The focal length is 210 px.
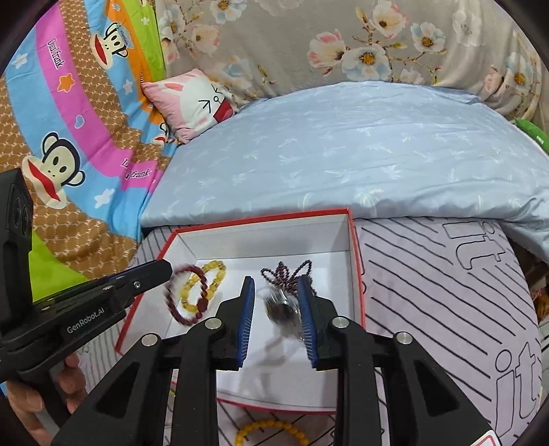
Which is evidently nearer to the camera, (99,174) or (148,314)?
(148,314)

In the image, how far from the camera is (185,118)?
2.335 ft

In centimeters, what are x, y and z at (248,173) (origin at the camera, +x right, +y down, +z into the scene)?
(-5.0, -10.7, 38.7)

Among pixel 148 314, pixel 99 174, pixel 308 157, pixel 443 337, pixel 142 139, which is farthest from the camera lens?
pixel 142 139

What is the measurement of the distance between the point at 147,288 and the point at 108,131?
0.639 metres

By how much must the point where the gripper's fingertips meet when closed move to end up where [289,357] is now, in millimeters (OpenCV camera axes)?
(12, 82, 46)

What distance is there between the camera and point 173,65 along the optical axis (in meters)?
0.688

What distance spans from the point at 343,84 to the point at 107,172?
95.5 cm

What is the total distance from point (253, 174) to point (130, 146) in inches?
18.48

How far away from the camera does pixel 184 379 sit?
49 millimetres

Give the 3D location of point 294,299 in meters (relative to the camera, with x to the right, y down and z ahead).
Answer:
(0.019, 0.069, 0.206)

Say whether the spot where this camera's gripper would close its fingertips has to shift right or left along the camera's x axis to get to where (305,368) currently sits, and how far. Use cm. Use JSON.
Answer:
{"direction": "right", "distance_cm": 2.6}

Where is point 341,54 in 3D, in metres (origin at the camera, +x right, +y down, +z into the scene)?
(0.278, -0.748, 0.639)

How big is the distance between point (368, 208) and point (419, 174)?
114mm

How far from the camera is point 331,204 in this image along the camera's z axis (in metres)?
0.267

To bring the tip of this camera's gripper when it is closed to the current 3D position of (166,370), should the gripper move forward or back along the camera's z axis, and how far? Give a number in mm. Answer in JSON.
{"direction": "back", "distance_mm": 68}

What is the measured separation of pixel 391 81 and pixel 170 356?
3.592 feet

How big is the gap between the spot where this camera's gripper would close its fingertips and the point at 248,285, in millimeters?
26

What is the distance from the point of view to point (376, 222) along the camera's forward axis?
26.0 centimetres

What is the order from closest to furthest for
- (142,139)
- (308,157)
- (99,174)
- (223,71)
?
(308,157), (99,174), (142,139), (223,71)

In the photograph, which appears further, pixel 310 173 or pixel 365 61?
pixel 365 61

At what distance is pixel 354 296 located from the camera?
191mm

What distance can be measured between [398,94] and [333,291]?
80.1cm

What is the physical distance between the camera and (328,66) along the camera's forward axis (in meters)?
0.703

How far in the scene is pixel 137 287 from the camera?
0.118 metres

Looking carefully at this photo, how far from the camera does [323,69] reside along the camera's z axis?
723mm
